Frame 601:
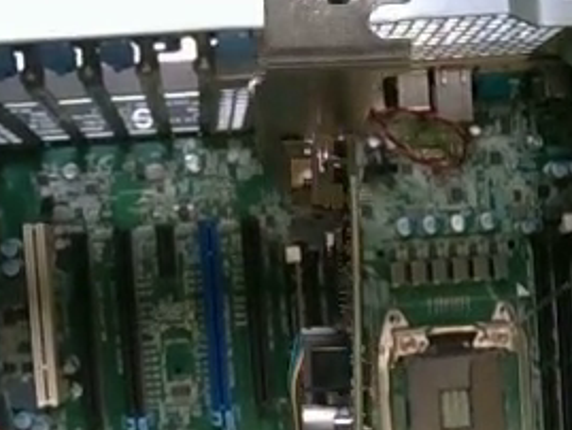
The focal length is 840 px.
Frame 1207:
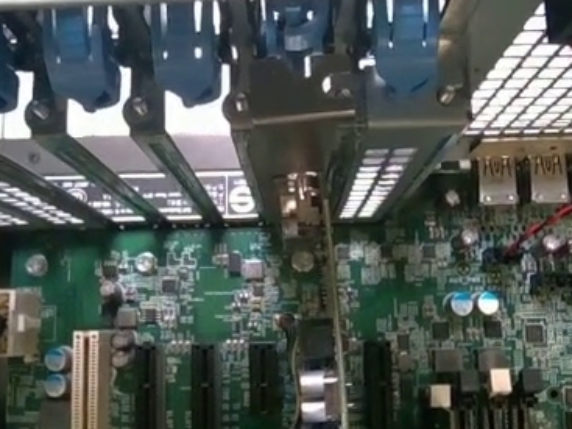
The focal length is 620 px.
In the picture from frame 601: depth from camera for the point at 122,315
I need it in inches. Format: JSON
{"result_in": 15.7}

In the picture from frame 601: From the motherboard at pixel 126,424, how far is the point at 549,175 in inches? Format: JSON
{"result_in": 9.4}

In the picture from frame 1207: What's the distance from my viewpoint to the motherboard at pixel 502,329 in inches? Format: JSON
{"result_in": 8.7}

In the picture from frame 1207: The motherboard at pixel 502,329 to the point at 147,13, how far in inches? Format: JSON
{"result_in": 6.6}

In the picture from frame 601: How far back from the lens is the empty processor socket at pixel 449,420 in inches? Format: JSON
{"result_in": 16.1}

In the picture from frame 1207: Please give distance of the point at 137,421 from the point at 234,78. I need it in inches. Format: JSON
{"result_in": 5.6}

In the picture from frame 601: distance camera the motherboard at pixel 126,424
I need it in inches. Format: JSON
{"result_in": 15.0}

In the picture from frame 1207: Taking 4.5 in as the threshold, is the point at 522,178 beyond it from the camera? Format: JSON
{"result": true}

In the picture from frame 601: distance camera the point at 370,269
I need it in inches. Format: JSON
{"result_in": 16.2}

